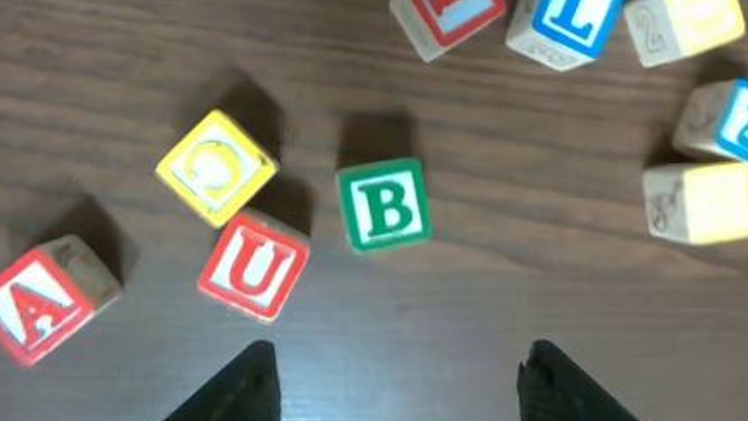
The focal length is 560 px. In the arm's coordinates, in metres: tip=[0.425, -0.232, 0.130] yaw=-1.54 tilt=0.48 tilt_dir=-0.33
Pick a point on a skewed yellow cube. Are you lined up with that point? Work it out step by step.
Skewed yellow cube: at (217, 167)
Where the gripper would land: (333, 254)
Offset right in the image ~ -0.042 m
Offset up in the image ~ 0.034 m
Image right, in the arm's axes = (cos(yaw), sin(yaw)) = (cos(-1.54), sin(-1.54)) = (0.031, -1.000)
Image up, in the arm's axes = (-sin(yaw), cos(yaw)) = (1.000, 0.031)
Move = offset right * image right + offset up * image up = -0.042 * (0.031, -1.000) + 0.034 * (1.000, 0.031) = (0.033, 0.043) m
Goal = tip + move = (0.425, -0.232) + (0.033, 0.043) = (0.458, -0.189) m
Length of the move = sqrt(0.033**2 + 0.043**2) = 0.054 m
Lined up (within 0.02 m)? 0.054 >= 0.02, so no
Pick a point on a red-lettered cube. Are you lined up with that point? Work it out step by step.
Red-lettered cube: at (54, 289)
Where the gripper would land: (333, 254)
Offset right in the image ~ -0.095 m
Offset up in the image ~ -0.007 m
Image right, in the arm's axes = (cos(yaw), sin(yaw)) = (cos(-1.54), sin(-1.54)) = (0.031, -1.000)
Image up, in the arm's axes = (-sin(yaw), cos(yaw)) = (1.000, 0.031)
Move = offset right * image right + offset up * image up = -0.095 * (0.031, -1.000) + (-0.007) * (1.000, 0.031) = (-0.010, 0.095) m
Goal = tip + move = (0.425, -0.232) + (-0.010, 0.095) = (0.415, -0.137) m
Length of the move = sqrt((-0.010)**2 + 0.095**2) = 0.096 m
Lined up (within 0.02 m)? 0.096 >= 0.02, so no
